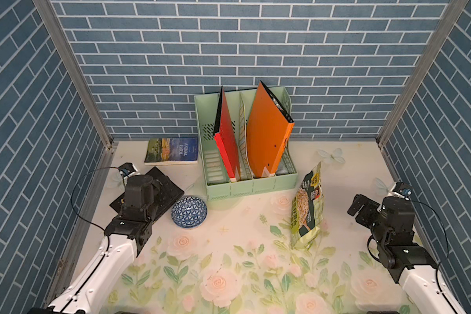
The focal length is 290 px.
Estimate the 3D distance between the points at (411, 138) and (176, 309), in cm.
100.6
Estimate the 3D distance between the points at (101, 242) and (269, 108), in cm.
60.3
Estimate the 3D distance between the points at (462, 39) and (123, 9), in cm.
100.3
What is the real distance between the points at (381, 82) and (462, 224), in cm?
54.1
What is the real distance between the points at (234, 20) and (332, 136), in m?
0.656
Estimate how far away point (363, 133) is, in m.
1.256
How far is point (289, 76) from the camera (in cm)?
103.4
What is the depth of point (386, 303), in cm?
81.3
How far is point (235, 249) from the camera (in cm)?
92.0
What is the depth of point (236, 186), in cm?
99.6
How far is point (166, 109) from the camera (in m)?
1.142
